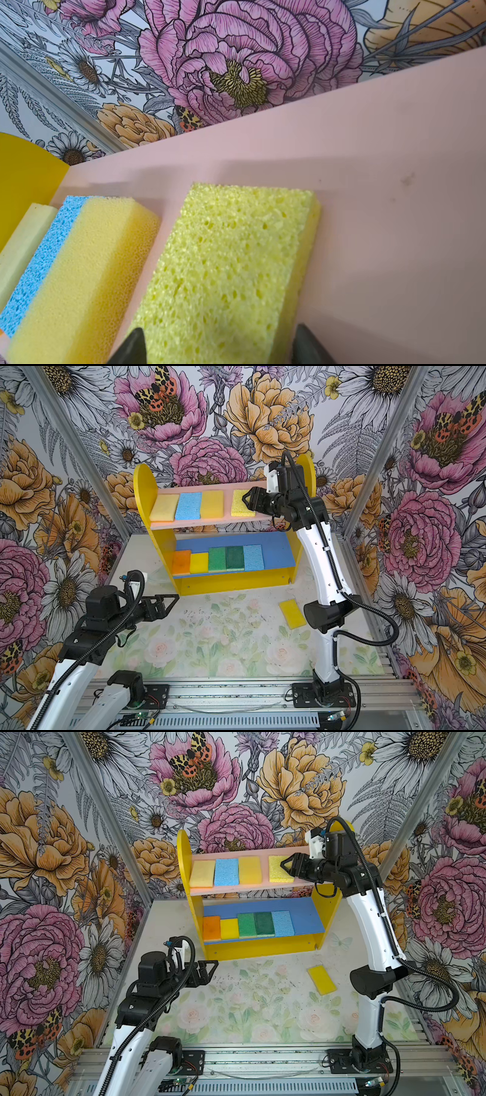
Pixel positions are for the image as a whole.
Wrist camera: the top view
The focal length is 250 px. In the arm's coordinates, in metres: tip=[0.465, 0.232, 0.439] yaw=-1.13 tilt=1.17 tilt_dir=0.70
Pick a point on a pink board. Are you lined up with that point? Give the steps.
Pink board: pixel (429, 192)
Spot straight below the gripper: (224, 342)
Offset right in the picture ≈ 0.086 m
Offset up in the picture ≈ 0.044 m
Picture right, in the arm's axes = (cos(yaw), sin(yaw)) = (cos(-1.13), sin(-1.13)) = (0.427, -0.904)
Picture up, in the arm's axes = (-sin(yaw), cos(yaw)) = (0.904, 0.427)
Move = offset right × picture right + offset up × picture up = 0.086 × (0.427, -0.904) + 0.044 × (0.904, 0.427) = (0.076, -0.059) m
Target = tip + move = (0.465, 0.232) + (0.076, -0.059) = (0.541, 0.173) m
Length of the move = √(0.076² + (-0.059)²) = 0.096 m
Lined up (within 0.02 m)? 0.096 ≥ 0.02, so no
